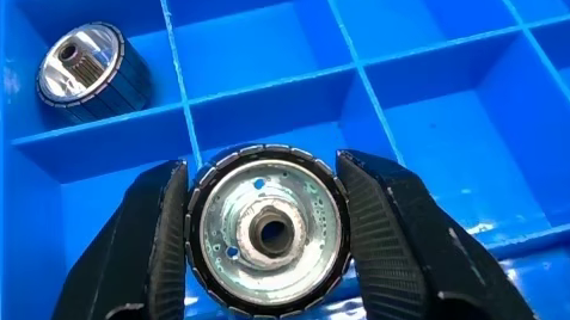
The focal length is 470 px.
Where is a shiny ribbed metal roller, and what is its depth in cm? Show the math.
Pixel: (92, 73)
Edge pixels: (37, 84), (143, 60)
Size in the image = √((143 − 37)² + (84 − 60)²) = 109 px
Physical size ≈ 3.5 cm
Distance = focal length × physical size / size in the image = 470 × 3.5 / 109 = 15.1 cm
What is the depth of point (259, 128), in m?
0.15
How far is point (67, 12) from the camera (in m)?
0.17
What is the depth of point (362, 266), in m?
0.10
